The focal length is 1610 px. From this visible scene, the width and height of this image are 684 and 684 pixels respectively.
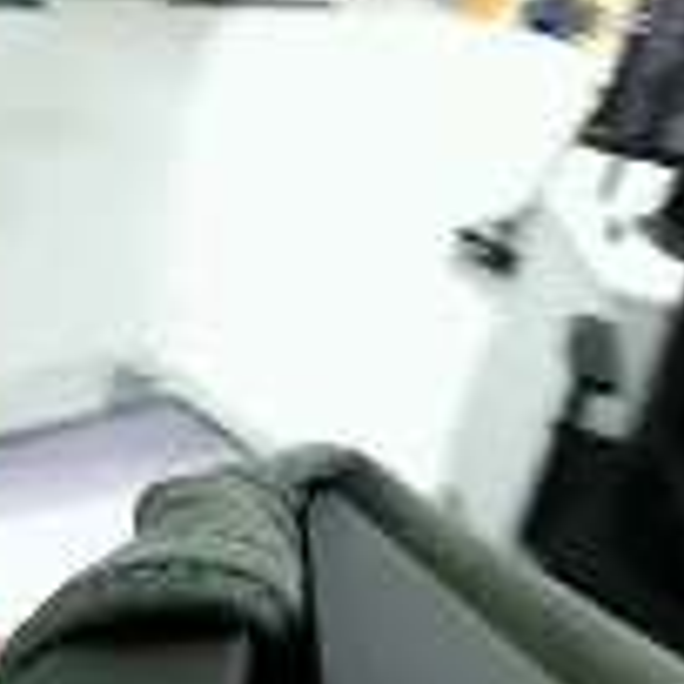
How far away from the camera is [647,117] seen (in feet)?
7.18

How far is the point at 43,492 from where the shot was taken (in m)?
1.35

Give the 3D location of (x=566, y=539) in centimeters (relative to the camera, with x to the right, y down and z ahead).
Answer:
(26.4, 23.3, 192.1)

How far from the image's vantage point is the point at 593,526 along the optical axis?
189.7 cm

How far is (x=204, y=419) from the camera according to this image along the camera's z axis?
5.045ft

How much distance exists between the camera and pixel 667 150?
7.248 ft

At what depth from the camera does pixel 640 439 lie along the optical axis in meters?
1.85

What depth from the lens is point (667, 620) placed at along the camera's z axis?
189.3 centimetres

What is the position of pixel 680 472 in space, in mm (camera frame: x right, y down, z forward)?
(381, 147, 1836)

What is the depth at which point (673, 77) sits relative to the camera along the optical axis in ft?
7.12

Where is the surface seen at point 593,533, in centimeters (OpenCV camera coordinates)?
(29.3, 22.3, 190.0)

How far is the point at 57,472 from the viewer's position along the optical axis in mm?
1386
